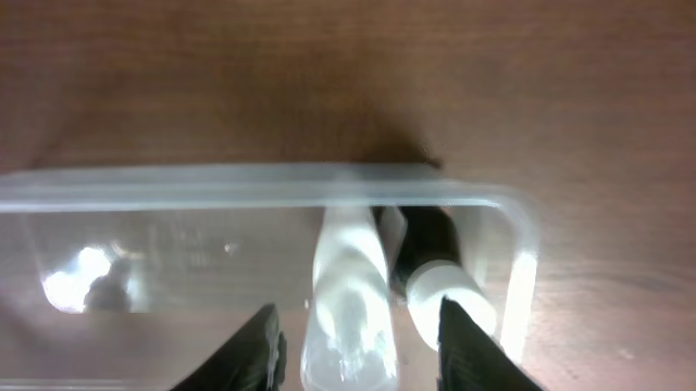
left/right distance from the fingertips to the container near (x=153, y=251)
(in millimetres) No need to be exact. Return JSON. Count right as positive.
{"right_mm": -140}
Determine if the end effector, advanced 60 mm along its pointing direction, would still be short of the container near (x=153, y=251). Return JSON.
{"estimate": true}
